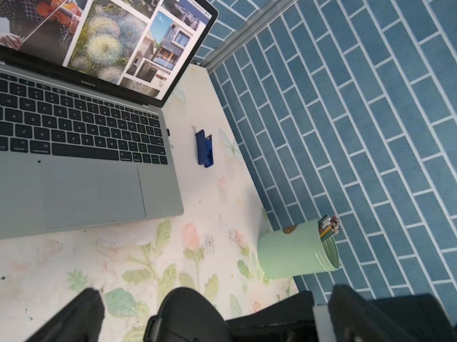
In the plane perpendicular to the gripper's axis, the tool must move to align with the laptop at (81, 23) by 7.2 inches to the left and 3.5 inches up.
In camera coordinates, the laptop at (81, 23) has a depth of 13.0 inches.
